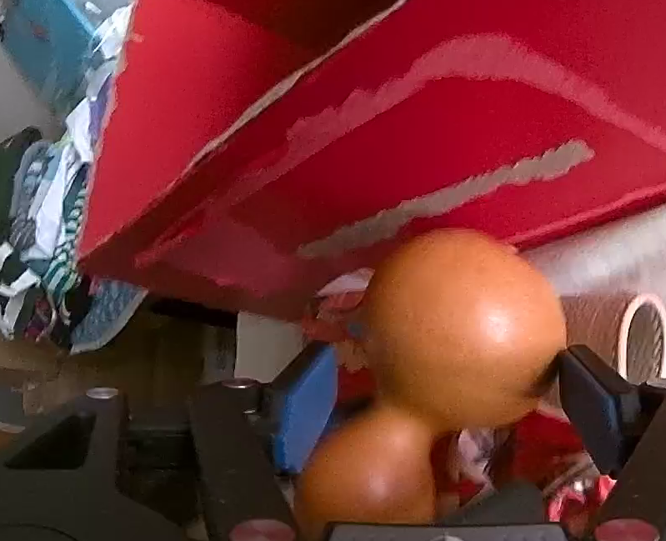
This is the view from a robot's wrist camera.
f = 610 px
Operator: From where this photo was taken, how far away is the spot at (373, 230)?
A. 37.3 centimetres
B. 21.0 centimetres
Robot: B. 21.0 centimetres
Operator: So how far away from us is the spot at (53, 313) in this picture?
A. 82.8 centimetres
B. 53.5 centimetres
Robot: A. 82.8 centimetres
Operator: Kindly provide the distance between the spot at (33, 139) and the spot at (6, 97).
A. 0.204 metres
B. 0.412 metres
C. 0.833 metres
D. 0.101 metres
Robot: B. 0.412 metres
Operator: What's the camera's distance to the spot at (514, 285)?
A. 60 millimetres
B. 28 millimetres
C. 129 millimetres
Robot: C. 129 millimetres
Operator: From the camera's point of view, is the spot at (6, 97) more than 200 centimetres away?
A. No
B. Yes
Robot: A. No
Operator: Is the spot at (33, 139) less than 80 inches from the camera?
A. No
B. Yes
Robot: B. Yes
